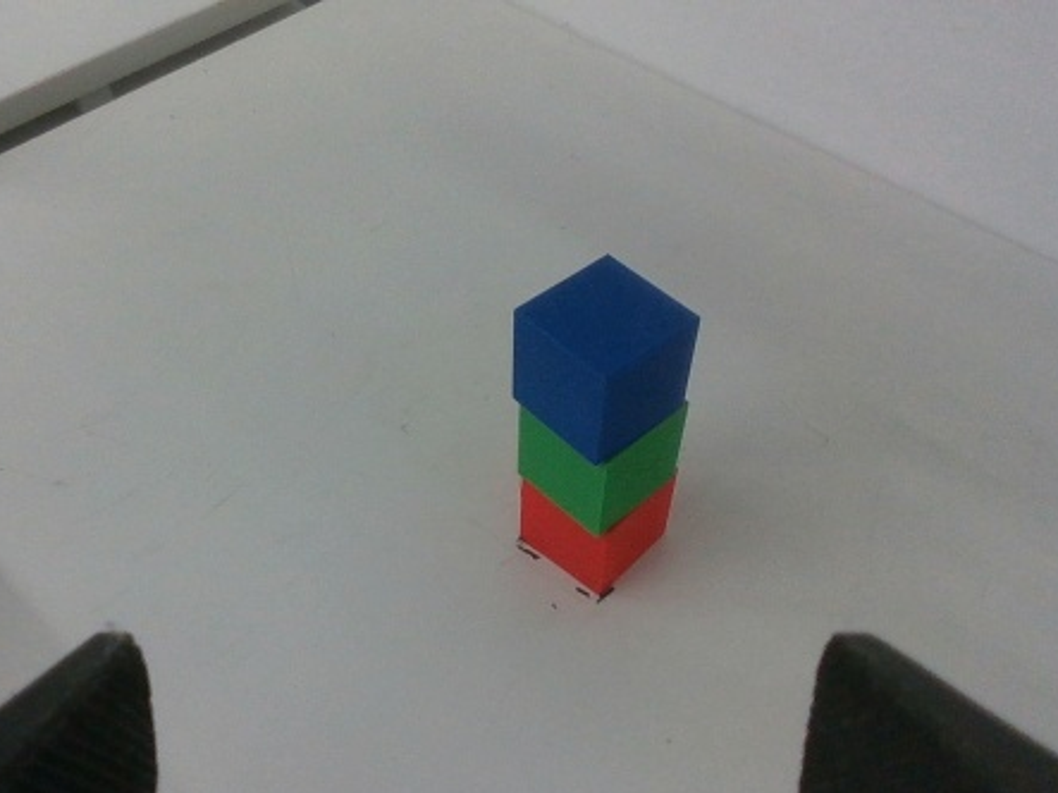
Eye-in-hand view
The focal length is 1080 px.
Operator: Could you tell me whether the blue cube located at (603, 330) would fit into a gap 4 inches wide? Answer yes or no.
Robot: yes
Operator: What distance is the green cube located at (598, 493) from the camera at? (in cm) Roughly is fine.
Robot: Approximately 44 centimetres.
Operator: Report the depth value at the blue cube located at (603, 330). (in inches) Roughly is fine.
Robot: I'd say 16 inches.
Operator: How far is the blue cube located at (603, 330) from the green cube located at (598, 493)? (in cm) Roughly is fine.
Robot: Roughly 8 centimetres in a straight line.
